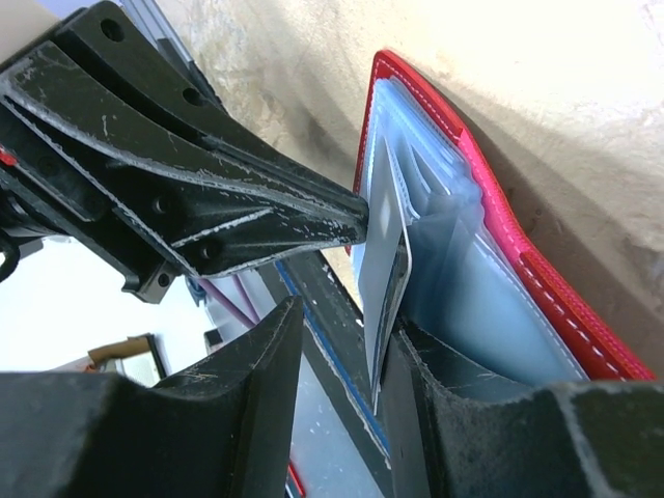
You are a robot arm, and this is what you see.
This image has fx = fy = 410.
<question>From where the camera sits, does the spot at <356, 358> lie nearer than the spot at <153, 131>? Yes or no?</question>
<answer>No.</answer>
<question>Work out how far the spot at <25, 296> is from the camera's viewpoint.</question>
<answer>2386 mm.</answer>
<question>Find which of the spot at <314, 380> and the spot at <85, 38> lies farther from the camera.</question>
<answer>The spot at <314, 380>.</answer>
<question>Find the depth of the spot at <534, 412>.</question>
<answer>34 mm.</answer>
<question>Tell me the distance from the viewpoint to the spot at <559, 435>.</question>
<answer>31 mm.</answer>
<question>Any idea how far the spot at <25, 296> is from the spot at <534, 412>?</question>
<answer>3019 mm.</answer>
<question>Checking: how far is the spot at <85, 38> from the spot at <314, 380>?</question>
<answer>269 mm.</answer>
